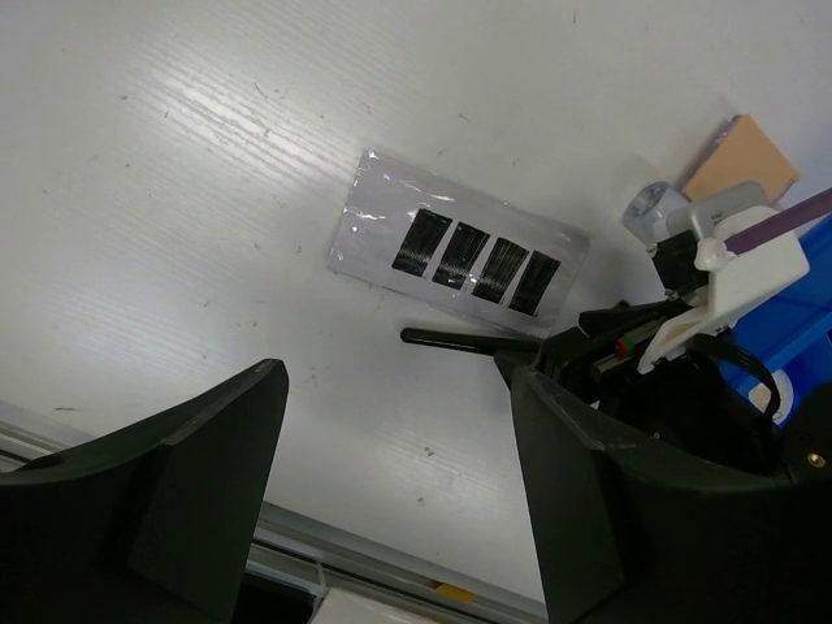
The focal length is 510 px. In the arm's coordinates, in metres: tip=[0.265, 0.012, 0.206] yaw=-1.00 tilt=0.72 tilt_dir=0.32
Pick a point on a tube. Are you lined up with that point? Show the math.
Tube: at (646, 204)
Spot straight below the gripper: (344, 285)
Offset right in the image ≈ 0.206 m
Offset up in the image ≈ 0.054 m
Image right, in the arm's axes = (cos(yaw), sin(yaw)) = (cos(-1.00), sin(-1.00)) = (0.540, -0.841)
Image up, in the arm's axes = (-sin(yaw), cos(yaw)) = (0.841, 0.540)
Move = offset right × image right + offset up × image up = 0.206 × (0.540, -0.841) + 0.054 × (0.841, 0.540) = (0.157, -0.144) m
Target = tip + move = (0.265, 0.012) + (0.157, -0.144) = (0.422, -0.132) m
Length of the move = √(0.157² + (-0.144)²) = 0.213 m
Lined up (within 0.02 m)? 0.213 ≥ 0.02, so no
